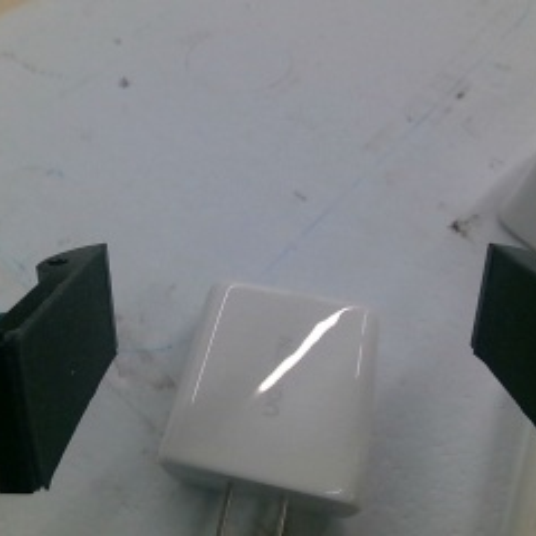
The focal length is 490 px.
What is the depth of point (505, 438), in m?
0.134
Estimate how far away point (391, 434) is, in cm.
13.5
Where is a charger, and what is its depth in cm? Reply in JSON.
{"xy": [266, 434], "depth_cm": 11.0}
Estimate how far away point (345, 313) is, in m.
0.126
